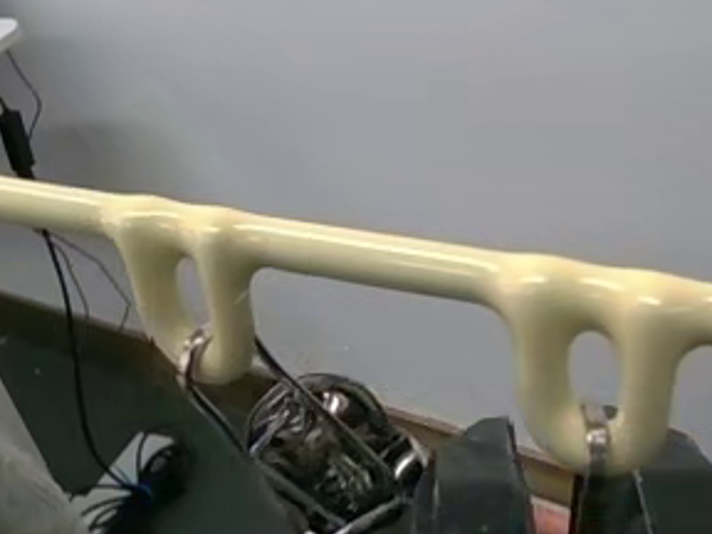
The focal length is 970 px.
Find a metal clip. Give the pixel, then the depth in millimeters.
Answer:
(597, 428), 80 millimeters

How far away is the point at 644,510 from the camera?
74mm

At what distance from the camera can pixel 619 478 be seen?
0.08 metres

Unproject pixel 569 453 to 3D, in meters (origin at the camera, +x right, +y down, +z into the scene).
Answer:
(0.019, 0.016, 0.082)

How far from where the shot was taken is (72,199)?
105 millimetres

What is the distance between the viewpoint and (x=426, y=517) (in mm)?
76

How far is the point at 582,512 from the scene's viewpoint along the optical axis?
0.272 feet

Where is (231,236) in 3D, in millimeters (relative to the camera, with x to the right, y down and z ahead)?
(-11, -3, 93)

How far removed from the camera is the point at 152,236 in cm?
9.5

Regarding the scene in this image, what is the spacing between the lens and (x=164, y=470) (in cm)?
122.5

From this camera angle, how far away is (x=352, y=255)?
8.9cm
